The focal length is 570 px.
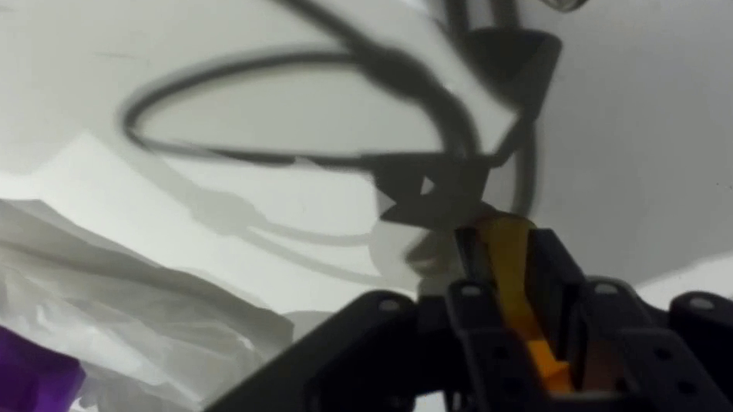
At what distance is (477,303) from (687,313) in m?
0.044

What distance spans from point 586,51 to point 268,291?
6.08 inches

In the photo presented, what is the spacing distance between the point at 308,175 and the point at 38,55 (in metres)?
0.089

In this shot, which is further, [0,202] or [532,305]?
[0,202]

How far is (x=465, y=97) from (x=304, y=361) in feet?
0.350

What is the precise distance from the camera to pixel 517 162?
0.634ft

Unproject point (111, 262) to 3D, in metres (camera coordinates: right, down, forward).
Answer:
(-0.099, 0.022, 0.229)

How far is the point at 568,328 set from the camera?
13.5 centimetres

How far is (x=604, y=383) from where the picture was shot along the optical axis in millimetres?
107

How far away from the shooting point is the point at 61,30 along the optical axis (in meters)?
0.171

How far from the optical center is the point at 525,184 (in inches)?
7.86

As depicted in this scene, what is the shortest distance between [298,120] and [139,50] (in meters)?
0.051

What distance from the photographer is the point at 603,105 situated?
6.99 inches

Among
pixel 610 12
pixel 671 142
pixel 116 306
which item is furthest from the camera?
pixel 116 306

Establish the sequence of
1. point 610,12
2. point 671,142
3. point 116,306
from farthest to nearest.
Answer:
point 116,306 > point 671,142 > point 610,12

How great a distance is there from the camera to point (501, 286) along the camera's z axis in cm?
16.7

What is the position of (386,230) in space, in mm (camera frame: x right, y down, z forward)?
(8, 9, 216)

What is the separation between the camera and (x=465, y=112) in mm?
182

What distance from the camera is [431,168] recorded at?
19.6cm

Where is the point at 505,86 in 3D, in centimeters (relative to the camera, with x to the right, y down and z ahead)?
(4.4, -3.8, 17.5)

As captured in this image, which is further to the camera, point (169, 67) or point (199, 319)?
point (199, 319)

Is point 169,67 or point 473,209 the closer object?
point 169,67

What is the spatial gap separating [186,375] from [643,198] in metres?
0.176
